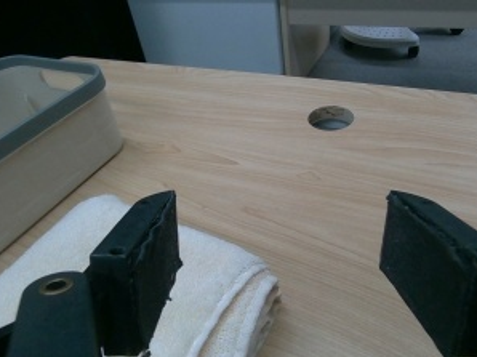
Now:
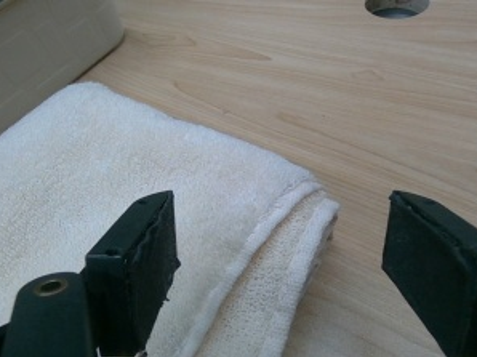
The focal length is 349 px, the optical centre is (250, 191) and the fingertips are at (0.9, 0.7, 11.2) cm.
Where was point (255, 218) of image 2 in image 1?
[222, 291]
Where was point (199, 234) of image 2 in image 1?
[186, 303]
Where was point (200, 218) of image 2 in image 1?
[186, 292]
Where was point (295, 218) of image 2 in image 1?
[248, 289]
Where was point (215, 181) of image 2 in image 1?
[196, 266]
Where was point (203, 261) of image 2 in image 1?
[189, 321]
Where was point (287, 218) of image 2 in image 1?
[242, 289]
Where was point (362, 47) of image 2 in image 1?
[305, 153]
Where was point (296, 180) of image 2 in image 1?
[249, 263]
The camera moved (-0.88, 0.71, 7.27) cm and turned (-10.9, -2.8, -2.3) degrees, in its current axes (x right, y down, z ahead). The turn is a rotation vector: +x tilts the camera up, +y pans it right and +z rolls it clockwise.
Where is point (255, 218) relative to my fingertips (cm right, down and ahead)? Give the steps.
In image 1: (222, 291)
Lens distortion: small
Corrected for the turn = (222, 291) rotated by (10.9, 2.8, 2.3) degrees = (237, 221)
Disparity in x = 237 - 255 = -18 px
Pixels from centre = 237 - 250 = -13 px
Depth = (focal length * move right - pixels from centre * move ahead) / disparity = (349 * (-0.88) - (-13) * 7.27) / (-18) = (-307.12 - (-94.51)) / (-18) = -212.61 / (-18) = 11.8 cm
Right of the camera = (x - centre x) * depth / focal length = (255 - 250) * 11.8 / 349 = 0.2 cm
Down from the camera = (y - centre y) * depth / focal length = (218 - 191) * 11.8 / 349 = 0.9 cm
From the fingertips = (right, down, depth) - fingertips = (0.2, 0.9, 11.8) - (0.9, 0.7, 11.2) = (-0.7, 0.2, 0.6) cm
Between the fingers? yes
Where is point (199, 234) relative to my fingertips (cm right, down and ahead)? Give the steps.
In image 1: (186, 303)
Lens distortion: small
Corrected for the turn = (186, 303) rotated by (10.9, 2.8, 2.3) degrees = (203, 230)
Disparity in x = 203 - 199 = 4 px, too small to triangulate
Depth by eye ≈ 12.2 cm
Right of the camera = (x - centre x) * depth / focal length = (199 - 250) * 12.2 / 349 = -1.8 cm
Down from the camera = (y - centre y) * depth / focal length = (234 - 191) * 12.2 / 349 = 1.5 cm
From the fingertips = (right, down, depth) - fingertips = (-1.8, 1.5, 12.2) - (0.9, 0.7, 11.2) = (-2.7, 0.8, 1.0) cm
Between the fingers? maybe
